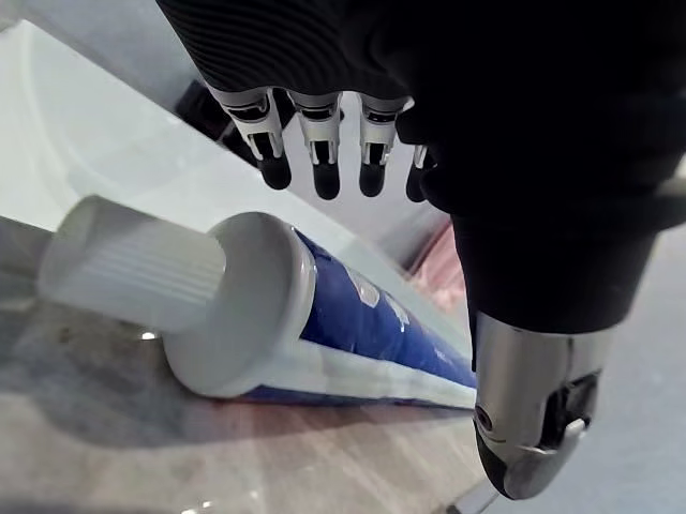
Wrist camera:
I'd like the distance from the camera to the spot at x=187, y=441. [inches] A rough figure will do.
I'd say 3 inches.
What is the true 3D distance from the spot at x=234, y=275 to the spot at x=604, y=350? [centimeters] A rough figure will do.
About 8 centimeters apart.
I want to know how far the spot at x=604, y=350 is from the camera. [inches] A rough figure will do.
2 inches.
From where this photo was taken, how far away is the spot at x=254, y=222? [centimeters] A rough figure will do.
10 centimeters, roughly.
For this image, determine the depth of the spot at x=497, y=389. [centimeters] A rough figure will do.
It's about 7 centimeters away.
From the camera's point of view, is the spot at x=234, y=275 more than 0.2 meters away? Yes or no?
No
